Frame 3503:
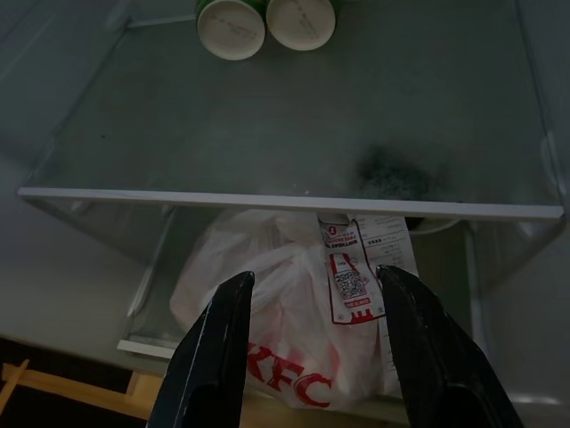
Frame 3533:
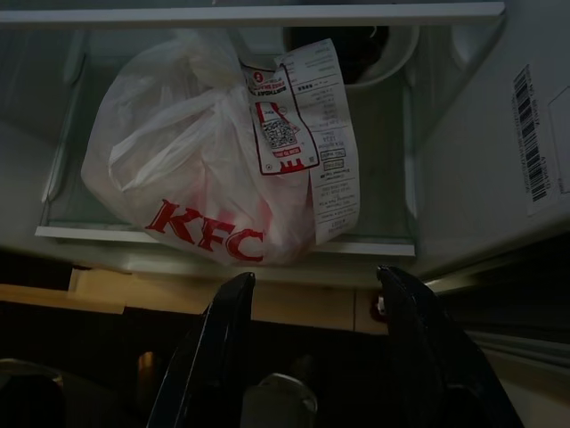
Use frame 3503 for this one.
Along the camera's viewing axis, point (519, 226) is 31 cm out.
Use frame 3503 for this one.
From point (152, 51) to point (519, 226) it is 42 cm.
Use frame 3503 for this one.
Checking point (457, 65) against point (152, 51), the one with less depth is point (457, 65).
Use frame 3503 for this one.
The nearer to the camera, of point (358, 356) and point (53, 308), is point (358, 356).
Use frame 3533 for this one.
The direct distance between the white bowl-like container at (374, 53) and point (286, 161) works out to 19 cm.
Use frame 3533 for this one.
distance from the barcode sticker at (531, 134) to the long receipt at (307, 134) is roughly 18 cm
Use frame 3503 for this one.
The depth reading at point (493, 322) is 37 cm.
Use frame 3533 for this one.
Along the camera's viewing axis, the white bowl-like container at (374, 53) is 40 cm out.
